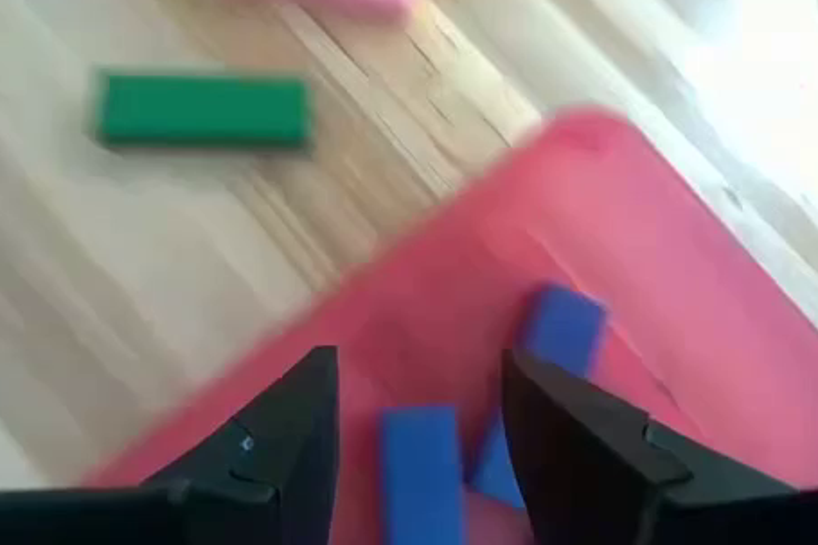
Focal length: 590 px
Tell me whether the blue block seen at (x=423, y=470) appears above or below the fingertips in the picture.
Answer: In the picture, the blue block seen at (x=423, y=470) is below the fingertips.
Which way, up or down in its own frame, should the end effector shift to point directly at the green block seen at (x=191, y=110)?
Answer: The gripper should go up.
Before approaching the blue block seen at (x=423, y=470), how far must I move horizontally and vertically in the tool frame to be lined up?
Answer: Move the gripper 0.1 inches right and 2.6 inches down.
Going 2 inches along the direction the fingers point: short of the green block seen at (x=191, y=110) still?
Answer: Yep.
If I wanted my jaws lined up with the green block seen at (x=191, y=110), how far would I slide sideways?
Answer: About 3.0 inches left.
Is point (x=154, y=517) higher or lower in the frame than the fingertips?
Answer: In the frame, point (x=154, y=517) appears lower than the fingertips.
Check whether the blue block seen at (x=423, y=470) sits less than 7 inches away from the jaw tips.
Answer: Yep.
